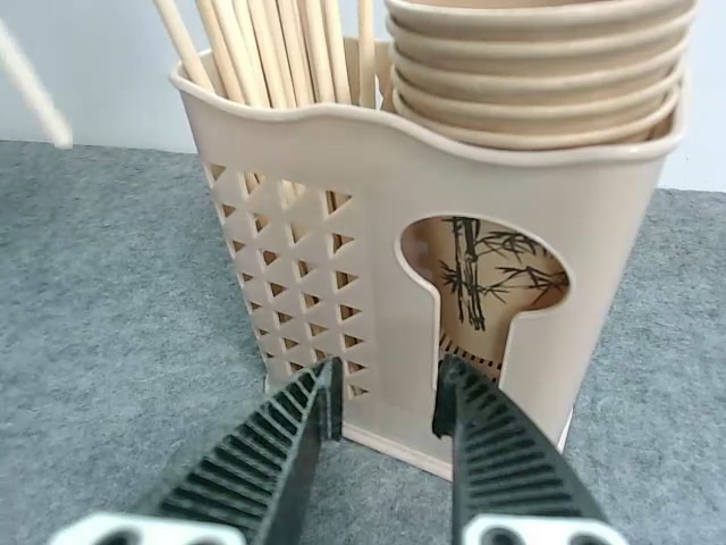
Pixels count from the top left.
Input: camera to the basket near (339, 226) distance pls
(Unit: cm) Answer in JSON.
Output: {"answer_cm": 16.1}
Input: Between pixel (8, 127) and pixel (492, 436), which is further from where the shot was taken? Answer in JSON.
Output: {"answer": "pixel (8, 127)"}
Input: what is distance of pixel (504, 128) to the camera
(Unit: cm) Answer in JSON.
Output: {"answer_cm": 11.7}
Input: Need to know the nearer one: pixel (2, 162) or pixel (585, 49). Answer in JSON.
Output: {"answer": "pixel (585, 49)"}
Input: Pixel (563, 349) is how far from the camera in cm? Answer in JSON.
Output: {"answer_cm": 15.4}
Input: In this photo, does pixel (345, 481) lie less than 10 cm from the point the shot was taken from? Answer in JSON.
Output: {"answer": false}
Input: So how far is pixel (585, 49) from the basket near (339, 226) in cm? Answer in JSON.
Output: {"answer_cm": 8.5}
